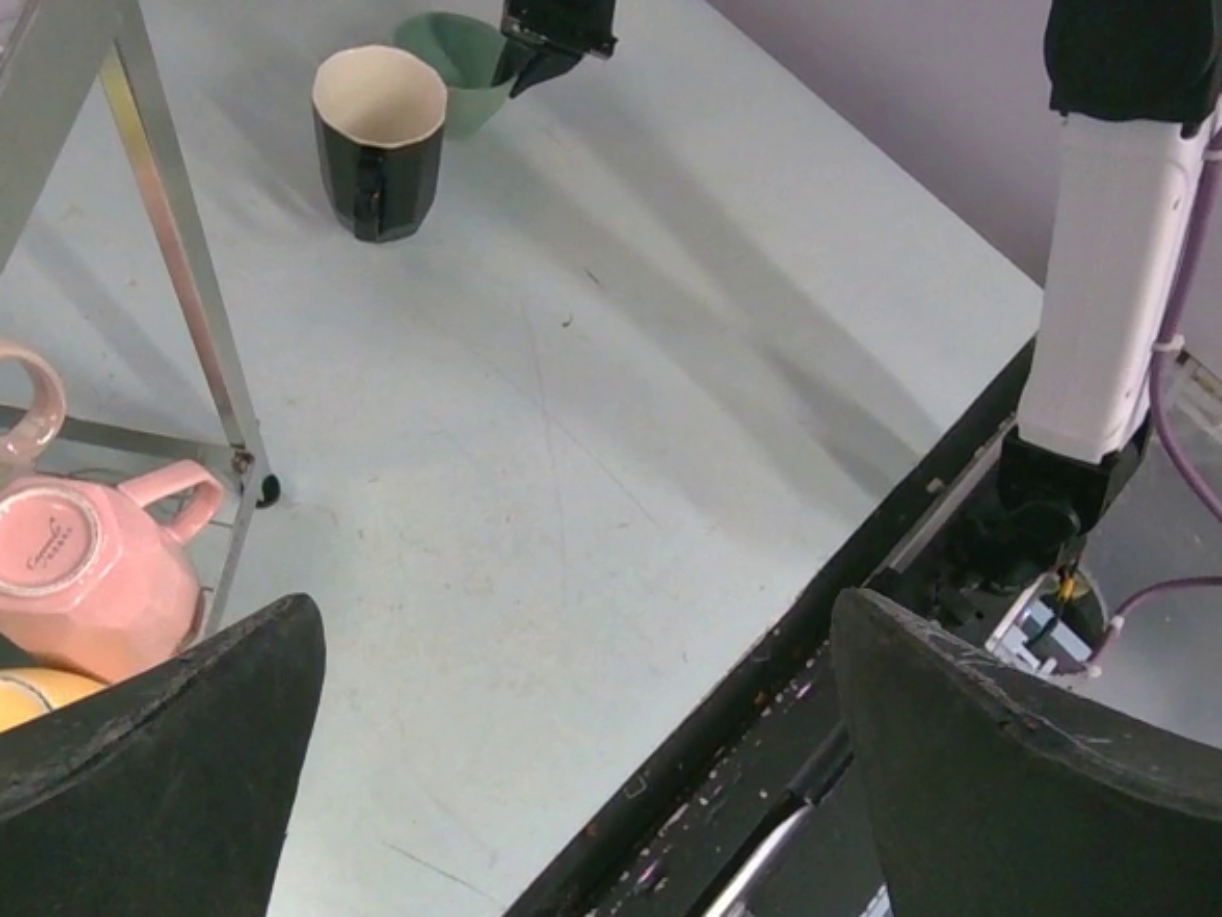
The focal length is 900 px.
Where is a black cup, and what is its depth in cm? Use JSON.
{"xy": [377, 84], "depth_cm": 57.4}
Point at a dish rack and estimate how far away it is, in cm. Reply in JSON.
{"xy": [28, 50], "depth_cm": 20.6}
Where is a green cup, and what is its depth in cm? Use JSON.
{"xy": [474, 98], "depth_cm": 65.3}
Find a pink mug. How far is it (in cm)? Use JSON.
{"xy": [77, 566], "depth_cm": 35.7}
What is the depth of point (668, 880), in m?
0.510
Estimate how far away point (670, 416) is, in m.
0.638
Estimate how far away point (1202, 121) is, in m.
0.367
